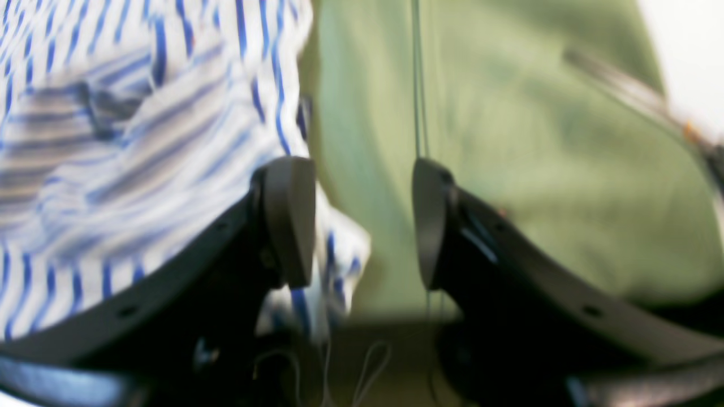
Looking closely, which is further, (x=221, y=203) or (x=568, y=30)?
(x=568, y=30)

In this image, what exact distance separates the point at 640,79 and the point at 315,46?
0.236 meters

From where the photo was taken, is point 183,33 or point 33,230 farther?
point 183,33

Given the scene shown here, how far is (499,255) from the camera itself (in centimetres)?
7.0

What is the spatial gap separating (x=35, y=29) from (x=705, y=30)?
528mm

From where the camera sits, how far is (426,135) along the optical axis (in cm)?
20.5

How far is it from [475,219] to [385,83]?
0.166 meters

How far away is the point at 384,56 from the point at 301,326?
0.192 m

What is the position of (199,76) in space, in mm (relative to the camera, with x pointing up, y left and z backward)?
(91, 116, -220)

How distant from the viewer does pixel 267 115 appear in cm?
20.9

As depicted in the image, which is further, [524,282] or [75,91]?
[75,91]

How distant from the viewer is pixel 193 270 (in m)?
0.066

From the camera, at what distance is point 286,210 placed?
85 mm

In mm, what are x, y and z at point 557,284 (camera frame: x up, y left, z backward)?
(-16, -38, -61)

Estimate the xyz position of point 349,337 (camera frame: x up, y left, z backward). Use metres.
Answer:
(-0.071, 0.007, -0.165)

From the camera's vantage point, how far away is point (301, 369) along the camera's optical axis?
157mm

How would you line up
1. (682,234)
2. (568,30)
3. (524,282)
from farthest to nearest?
(568,30) > (682,234) > (524,282)

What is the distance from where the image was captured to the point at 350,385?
15.7 cm

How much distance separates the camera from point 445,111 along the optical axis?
212mm

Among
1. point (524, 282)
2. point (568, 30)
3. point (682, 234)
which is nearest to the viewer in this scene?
point (524, 282)

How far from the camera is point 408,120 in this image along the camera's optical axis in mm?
210

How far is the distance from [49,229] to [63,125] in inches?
2.99

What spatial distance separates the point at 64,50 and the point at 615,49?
16.12 inches
